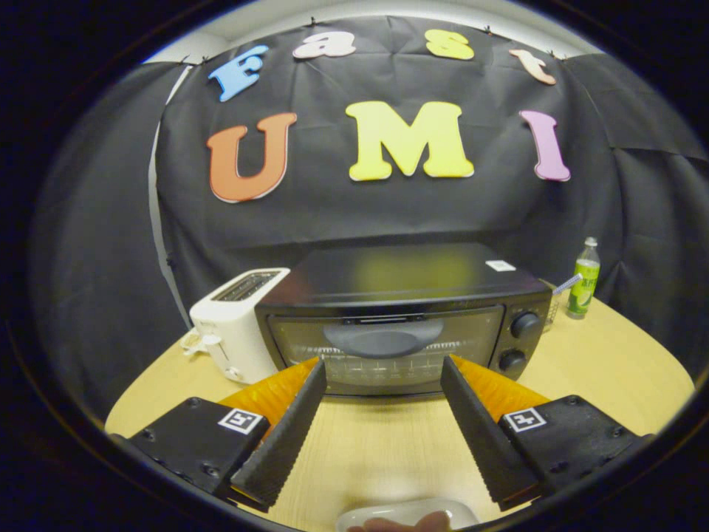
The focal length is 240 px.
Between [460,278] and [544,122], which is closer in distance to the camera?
[460,278]

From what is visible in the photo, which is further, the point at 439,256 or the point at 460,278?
the point at 439,256

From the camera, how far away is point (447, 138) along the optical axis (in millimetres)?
558

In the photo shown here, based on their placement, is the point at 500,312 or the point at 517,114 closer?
the point at 500,312

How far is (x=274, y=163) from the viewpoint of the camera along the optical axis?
594 mm

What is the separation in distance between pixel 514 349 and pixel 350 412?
0.760 feet

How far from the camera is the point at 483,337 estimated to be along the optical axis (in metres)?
0.214

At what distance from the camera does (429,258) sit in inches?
13.03

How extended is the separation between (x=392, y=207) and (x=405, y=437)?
1.912 feet

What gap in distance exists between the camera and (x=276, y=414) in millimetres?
80

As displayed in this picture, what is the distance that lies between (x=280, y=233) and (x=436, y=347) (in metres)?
0.543

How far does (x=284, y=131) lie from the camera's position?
0.571 metres

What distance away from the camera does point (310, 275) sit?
30.2cm

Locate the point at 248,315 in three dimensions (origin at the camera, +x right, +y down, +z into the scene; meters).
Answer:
(-0.139, 0.071, 0.281)

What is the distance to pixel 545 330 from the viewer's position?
351 millimetres

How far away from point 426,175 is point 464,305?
0.514m

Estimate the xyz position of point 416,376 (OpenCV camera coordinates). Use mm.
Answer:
(69, 150, 244)
